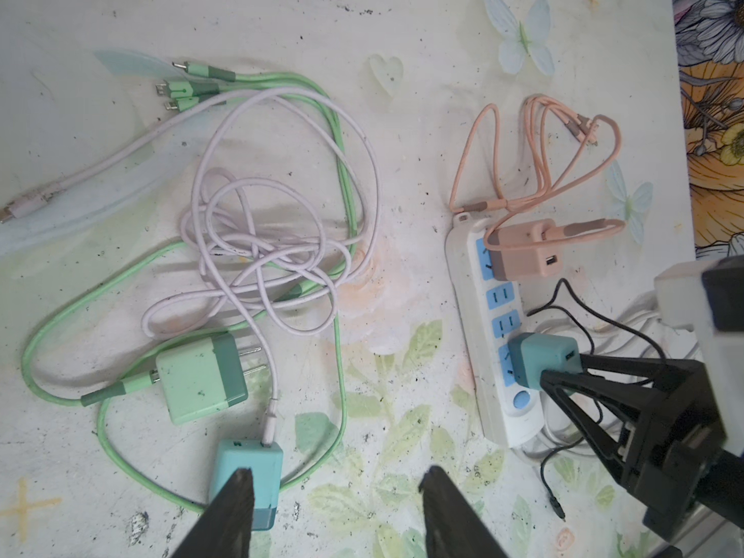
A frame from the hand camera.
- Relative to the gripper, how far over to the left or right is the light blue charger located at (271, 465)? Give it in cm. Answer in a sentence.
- The side-to-side move that centers the gripper on the light blue charger located at (271, 465) is 4.2 cm to the left.
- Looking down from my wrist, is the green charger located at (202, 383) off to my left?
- yep
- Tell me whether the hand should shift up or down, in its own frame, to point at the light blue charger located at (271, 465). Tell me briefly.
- Move the gripper down.
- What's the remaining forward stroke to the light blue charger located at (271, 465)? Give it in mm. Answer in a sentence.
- For the fingertips to be even with the light blue charger located at (271, 465), the arm must advance 89 mm.
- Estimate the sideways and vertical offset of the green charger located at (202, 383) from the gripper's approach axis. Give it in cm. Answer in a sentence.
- The gripper should go 7.9 cm to the left and 4.8 cm down.
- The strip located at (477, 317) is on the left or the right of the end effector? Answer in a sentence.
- Measured against the claw, the strip located at (477, 317) lies right.
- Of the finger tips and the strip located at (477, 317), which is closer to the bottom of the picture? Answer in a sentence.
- The finger tips are nearer the bottom of the picture than the strip located at (477, 317).
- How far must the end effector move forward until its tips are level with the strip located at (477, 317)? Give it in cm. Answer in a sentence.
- Along where the gripper points, the separation between its tips and the strip located at (477, 317) is 19.7 cm.
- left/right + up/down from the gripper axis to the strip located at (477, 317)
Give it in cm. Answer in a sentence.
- It's 12.4 cm to the right and 6.4 cm down in the gripper's frame.
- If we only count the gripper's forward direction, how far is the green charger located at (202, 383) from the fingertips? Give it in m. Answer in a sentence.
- Only counting the approach direction, the green charger located at (202, 383) is forward of the fingertip plane by 0.099 m.
